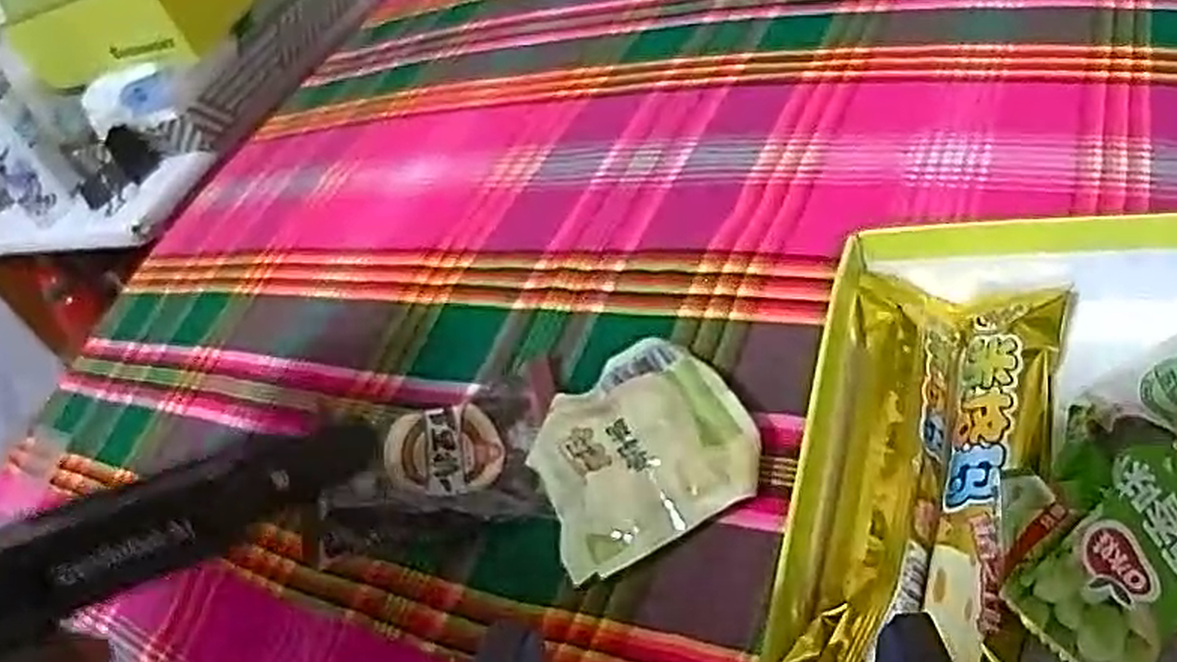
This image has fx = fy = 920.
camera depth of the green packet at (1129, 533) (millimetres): 172
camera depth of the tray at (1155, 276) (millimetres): 244
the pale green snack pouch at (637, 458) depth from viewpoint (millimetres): 259
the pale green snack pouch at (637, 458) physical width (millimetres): 61
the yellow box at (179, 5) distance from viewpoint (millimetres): 569
